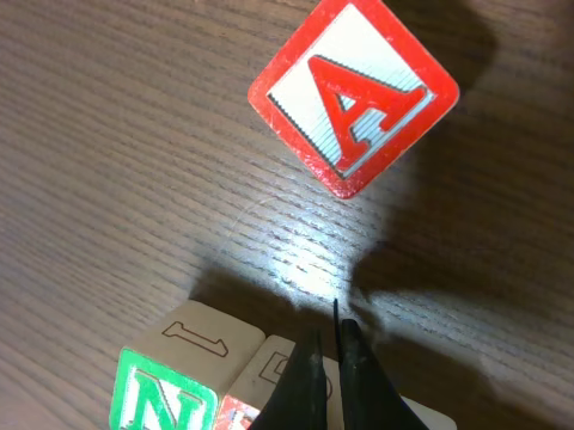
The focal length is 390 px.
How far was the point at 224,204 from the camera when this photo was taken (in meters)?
0.119

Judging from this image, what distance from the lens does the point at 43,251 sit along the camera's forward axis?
149mm

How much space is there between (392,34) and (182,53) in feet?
0.228

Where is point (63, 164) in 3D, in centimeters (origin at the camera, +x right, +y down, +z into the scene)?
(-7.5, -1.7, 13.7)

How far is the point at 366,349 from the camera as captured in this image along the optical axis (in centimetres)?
7.5

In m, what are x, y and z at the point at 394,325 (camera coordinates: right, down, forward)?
(0.031, 0.032, 0.109)

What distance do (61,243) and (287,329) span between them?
88mm

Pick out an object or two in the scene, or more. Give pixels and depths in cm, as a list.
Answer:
- cube [354, 93]: 7.0 cm

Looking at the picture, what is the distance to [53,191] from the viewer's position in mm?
141

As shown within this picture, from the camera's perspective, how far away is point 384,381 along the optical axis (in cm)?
6.5

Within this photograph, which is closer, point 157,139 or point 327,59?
point 327,59

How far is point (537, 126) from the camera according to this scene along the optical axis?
0.086 meters

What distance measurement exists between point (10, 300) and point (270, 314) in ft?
0.361

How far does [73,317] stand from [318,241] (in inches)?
3.99

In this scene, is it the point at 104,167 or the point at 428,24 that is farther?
the point at 104,167

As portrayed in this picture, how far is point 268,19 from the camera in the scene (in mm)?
103

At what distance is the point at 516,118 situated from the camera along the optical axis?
0.088m

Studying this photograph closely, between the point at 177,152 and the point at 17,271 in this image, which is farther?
the point at 17,271
